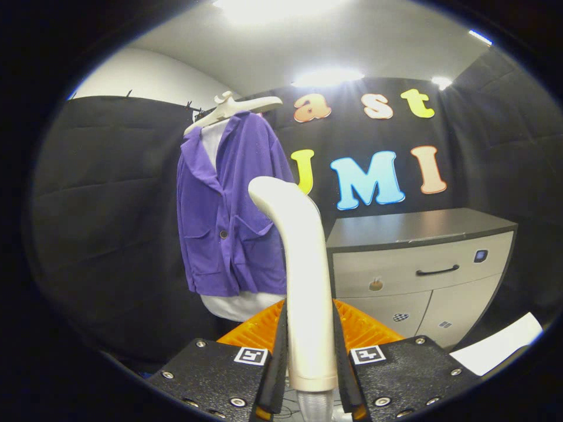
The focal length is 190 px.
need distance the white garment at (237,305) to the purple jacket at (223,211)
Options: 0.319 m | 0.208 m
0.319 m
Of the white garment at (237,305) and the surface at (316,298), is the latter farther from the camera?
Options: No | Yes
No
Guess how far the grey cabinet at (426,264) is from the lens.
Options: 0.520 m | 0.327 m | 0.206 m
0.327 m
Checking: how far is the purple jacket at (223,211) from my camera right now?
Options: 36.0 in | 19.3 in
19.3 in
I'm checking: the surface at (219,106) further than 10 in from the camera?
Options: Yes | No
Yes
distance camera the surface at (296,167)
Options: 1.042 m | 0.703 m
1.042 m
